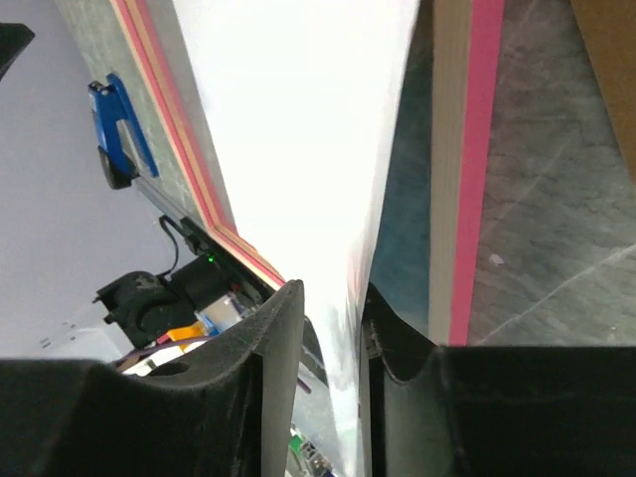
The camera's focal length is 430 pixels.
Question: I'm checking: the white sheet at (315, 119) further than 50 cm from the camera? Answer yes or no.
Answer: No

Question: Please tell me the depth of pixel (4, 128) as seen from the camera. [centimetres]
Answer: 60 cm

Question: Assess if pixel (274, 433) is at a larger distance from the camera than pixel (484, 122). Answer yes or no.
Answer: No

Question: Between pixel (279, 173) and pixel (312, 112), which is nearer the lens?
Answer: Pixel (312, 112)

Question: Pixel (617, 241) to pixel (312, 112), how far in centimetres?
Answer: 17 cm

